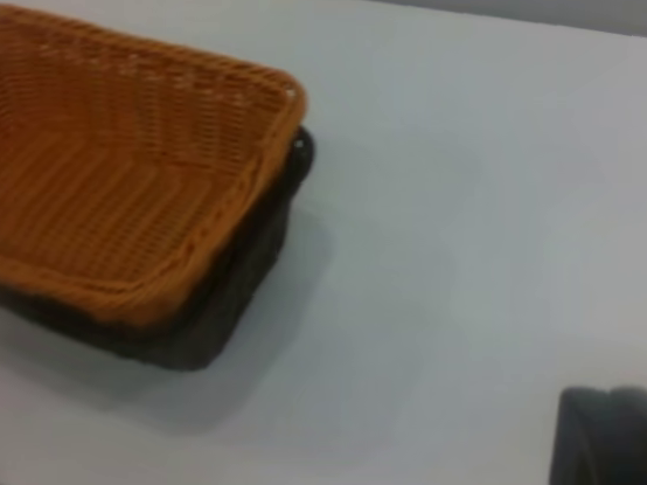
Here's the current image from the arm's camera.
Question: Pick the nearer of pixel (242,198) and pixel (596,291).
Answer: pixel (242,198)

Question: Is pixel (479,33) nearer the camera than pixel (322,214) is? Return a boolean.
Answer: false

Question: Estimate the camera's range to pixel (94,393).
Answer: 490 mm

